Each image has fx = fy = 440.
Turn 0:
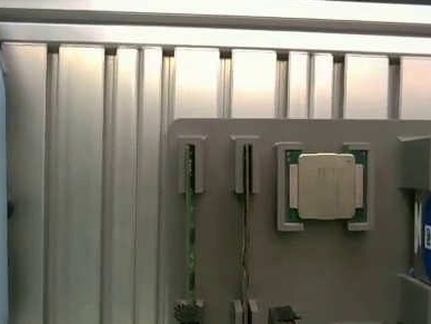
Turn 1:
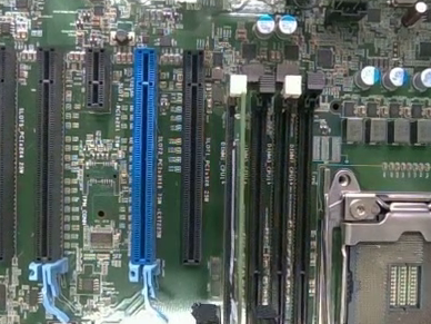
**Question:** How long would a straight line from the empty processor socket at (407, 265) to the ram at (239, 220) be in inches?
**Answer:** 3

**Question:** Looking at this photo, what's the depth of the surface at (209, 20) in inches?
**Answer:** 8

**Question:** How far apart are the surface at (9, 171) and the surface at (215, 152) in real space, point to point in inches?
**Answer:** 4

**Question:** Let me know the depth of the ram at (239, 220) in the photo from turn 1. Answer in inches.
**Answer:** 8

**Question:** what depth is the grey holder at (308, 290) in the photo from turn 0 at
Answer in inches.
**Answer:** 12

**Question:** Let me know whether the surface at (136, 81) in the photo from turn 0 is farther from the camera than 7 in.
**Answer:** yes

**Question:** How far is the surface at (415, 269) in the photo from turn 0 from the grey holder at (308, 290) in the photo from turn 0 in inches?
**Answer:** 3

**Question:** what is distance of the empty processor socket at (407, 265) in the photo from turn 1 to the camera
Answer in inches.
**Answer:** 8

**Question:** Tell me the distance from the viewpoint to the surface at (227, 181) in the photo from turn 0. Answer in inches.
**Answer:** 12

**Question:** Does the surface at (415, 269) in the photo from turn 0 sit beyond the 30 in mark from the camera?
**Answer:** no

